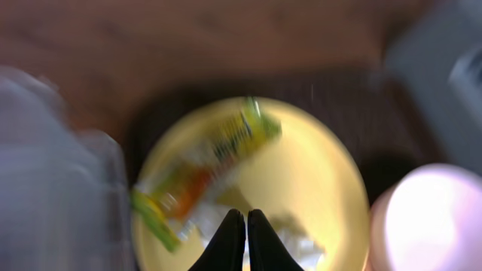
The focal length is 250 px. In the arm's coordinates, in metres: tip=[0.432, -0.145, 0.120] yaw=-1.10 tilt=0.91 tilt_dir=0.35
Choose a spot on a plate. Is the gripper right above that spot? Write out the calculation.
Plate: at (300, 183)
Spot straight below the gripper: (218, 237)
Gap right in the image ~ 0.073 m
Gap up in the image ~ 0.047 m
Image right, in the arm's axes = (cos(yaw), sin(yaw)) = (cos(-1.10), sin(-1.10)) = (0.454, -0.891)
Image up, in the arm's axes = (-sin(yaw), cos(yaw)) = (0.891, 0.454)
Move = gap right * image right + gap up * image up = 0.073 * (0.454, -0.891) + 0.047 * (0.891, 0.454) = (0.075, -0.044) m
Goal = tip + move = (0.432, -0.145) + (0.075, -0.044) = (0.507, -0.189) m
Length of the move = sqrt(0.075**2 + (-0.044)**2) = 0.087 m
Lined up (within 0.02 m)? 0.087 >= 0.02, so no
